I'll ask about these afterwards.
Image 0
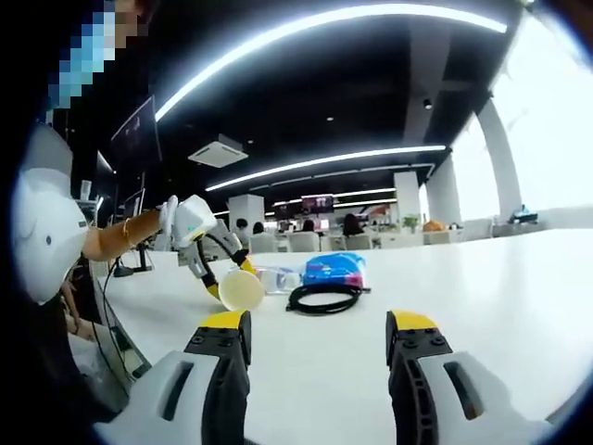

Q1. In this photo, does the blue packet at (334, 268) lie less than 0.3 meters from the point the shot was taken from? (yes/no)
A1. No

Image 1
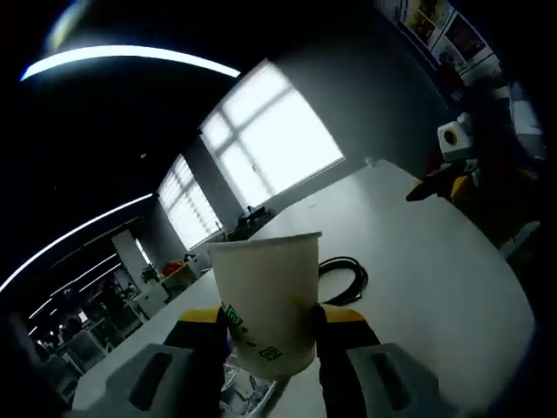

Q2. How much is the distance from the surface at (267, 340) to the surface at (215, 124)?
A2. 3.51 meters

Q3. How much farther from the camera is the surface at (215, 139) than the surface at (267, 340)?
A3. 2.94 meters

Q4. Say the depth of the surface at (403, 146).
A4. 1.68 meters

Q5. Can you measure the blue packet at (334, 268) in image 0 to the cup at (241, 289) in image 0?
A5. 0.22 meters

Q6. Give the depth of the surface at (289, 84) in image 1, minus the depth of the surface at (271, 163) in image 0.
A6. -2.59 meters

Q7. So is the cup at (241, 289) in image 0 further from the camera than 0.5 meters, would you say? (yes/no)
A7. No

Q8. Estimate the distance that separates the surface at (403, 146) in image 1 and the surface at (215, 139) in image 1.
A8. 3.01 meters

